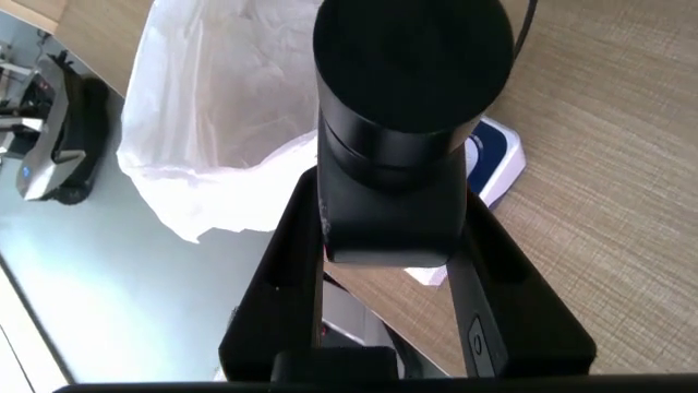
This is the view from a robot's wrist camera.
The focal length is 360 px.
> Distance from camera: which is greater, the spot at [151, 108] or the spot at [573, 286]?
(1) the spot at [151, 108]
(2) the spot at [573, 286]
1
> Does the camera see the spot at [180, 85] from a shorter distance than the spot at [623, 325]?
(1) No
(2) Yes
1
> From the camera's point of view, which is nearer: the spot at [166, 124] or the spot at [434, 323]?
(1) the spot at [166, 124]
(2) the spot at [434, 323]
2
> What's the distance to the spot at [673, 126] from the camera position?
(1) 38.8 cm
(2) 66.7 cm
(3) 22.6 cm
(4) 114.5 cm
3
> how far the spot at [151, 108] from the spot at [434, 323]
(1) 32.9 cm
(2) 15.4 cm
1
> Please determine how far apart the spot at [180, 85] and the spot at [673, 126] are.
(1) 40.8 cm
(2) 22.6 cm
1
